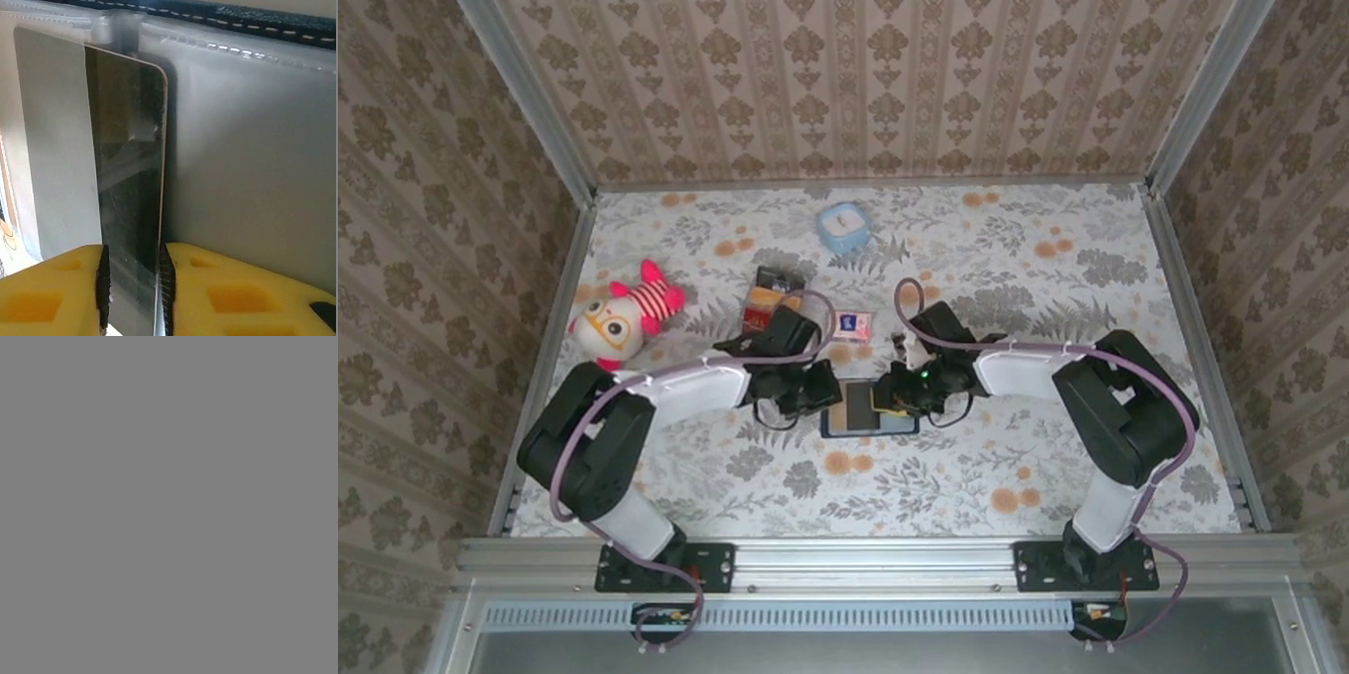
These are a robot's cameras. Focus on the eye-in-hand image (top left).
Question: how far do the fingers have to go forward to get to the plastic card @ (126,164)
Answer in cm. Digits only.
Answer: 0.8

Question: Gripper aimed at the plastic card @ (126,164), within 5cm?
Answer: yes

